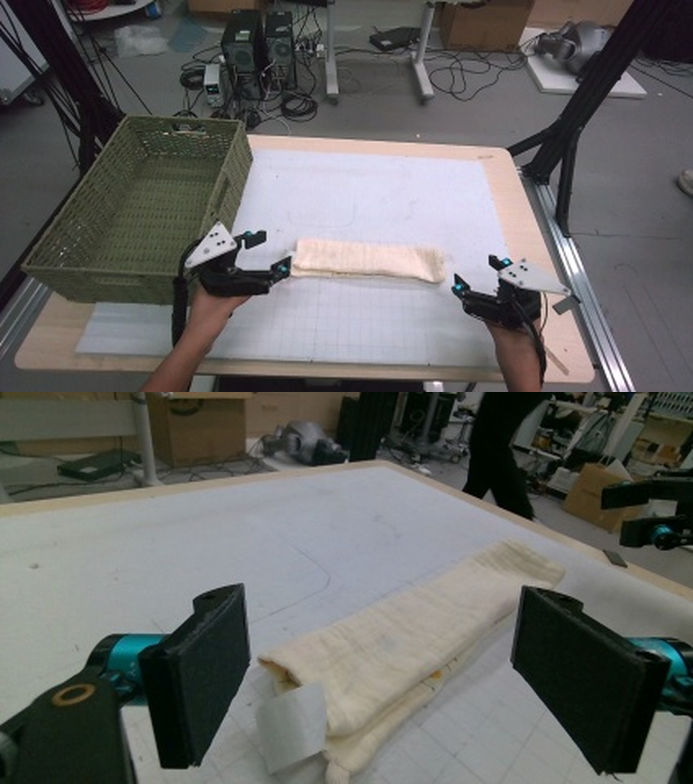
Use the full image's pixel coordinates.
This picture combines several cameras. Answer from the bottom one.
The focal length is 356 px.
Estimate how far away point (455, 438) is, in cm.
384.9
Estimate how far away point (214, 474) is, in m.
2.201
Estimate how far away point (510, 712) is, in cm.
22.4
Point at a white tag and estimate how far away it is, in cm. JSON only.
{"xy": [291, 724], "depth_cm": 16.1}
